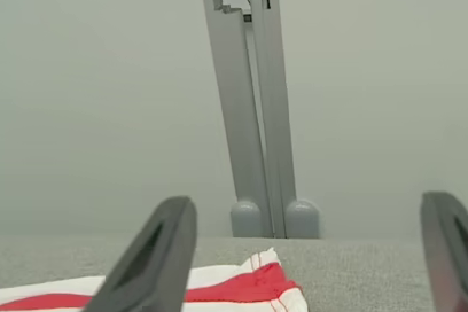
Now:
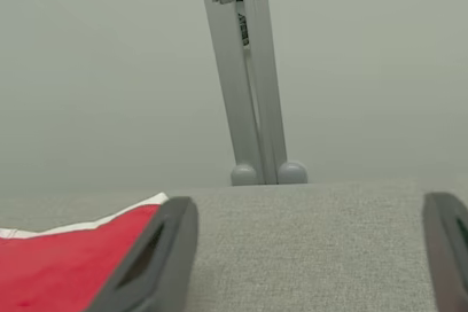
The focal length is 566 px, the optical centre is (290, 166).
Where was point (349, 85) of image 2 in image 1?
[372, 113]
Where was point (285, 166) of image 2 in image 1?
[293, 205]
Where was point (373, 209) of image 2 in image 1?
[394, 288]
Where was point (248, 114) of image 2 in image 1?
[252, 142]
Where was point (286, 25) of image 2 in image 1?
[299, 40]
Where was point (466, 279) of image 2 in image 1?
on the gripper
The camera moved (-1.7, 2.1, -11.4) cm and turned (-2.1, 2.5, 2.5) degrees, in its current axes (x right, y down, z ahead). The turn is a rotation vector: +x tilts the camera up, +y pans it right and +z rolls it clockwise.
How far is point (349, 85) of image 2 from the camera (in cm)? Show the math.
In image 1: (372, 113)
Lens distortion: small
Without the rotation = (372, 113) rotated by (2.1, -2.5, -2.5) degrees = (344, 89)
Shift in x = 344 - 349 = -5 px, too small to triangulate
Depth ≈ 72.3 cm
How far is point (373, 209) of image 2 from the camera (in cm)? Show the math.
In image 1: (394, 288)
Lens distortion: small
Without the rotation = (394, 288) rotated by (2.1, -2.5, -2.5) degrees = (373, 262)
Shift in y = 262 - 209 = 53 px
Pixels from centre = 262 - 166 = 96 px
Depth = (focal length × move down - pixels from centre × move ahead) / shift = (566 × 2.1 - 96 × (-11.4)) / 53 = (1188.6 - (-1094.4)) / 53 = 2283 / 53 = 43.1 cm
